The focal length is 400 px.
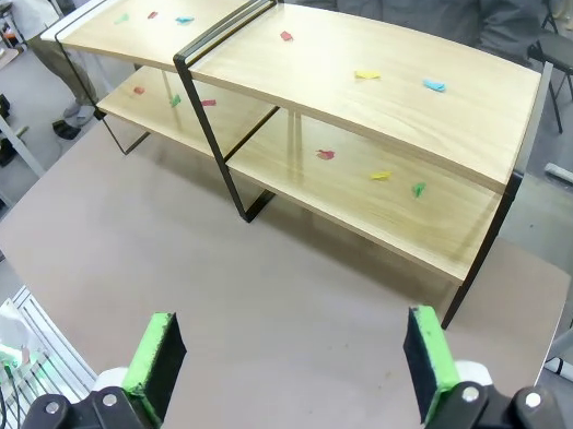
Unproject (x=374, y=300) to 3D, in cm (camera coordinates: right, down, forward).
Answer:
(14.2, 13.8, 61.3)

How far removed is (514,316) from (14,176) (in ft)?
9.582

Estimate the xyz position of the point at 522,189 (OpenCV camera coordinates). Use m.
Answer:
(1.021, -0.112, 1.500)

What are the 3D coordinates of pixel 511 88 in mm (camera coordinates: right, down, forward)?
(249, -139, 373)

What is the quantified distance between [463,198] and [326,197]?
19.2 centimetres

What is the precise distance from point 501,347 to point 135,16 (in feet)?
2.750

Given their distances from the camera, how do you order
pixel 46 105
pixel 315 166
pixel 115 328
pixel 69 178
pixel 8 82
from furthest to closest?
pixel 8 82
pixel 46 105
pixel 69 178
pixel 115 328
pixel 315 166

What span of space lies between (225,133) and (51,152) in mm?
2307

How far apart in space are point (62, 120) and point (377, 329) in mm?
2655

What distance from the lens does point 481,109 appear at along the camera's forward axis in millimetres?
359

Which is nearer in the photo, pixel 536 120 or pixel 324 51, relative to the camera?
pixel 536 120

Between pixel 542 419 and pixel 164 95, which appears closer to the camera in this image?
pixel 542 419

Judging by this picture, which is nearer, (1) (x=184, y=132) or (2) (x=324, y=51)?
(2) (x=324, y=51)

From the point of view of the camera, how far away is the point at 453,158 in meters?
0.328

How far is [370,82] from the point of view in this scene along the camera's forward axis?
0.401 m

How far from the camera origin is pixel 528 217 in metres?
1.421

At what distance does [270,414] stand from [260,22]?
22.33 inches

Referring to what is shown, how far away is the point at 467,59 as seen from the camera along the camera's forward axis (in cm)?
41.2

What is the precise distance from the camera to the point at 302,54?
1.470ft

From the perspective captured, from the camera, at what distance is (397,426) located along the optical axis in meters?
0.491

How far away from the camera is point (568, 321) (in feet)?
3.789

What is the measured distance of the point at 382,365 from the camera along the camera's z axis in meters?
0.550

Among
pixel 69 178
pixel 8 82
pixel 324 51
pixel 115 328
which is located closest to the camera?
pixel 324 51
